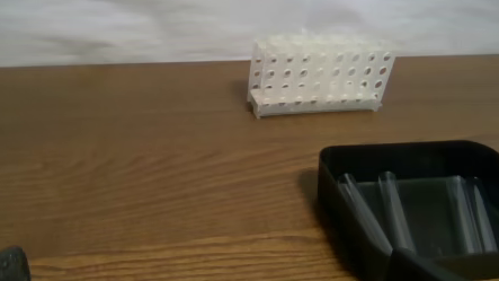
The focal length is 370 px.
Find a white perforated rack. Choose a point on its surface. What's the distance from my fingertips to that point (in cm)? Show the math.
Where the fingertips would meet: pixel (205, 270), depth ~ 9.7 cm
White perforated rack: pixel (315, 72), depth ~ 46.1 cm
Forward = object depth - fingertip depth = 46.1 - 9.7 = 36.4 cm
Right of the fingertips ~ 14.0 cm
Down from the fingertips ~ -11.5 cm
Straight-line distance = sqrt(forward**2 + right**2 + down**2) = sqrt(36.4**2 + 14.0**2 + (-11.5)**2) = 40.7 cm
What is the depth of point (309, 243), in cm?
30.9
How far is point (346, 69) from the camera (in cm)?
46.5
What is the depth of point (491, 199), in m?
0.354
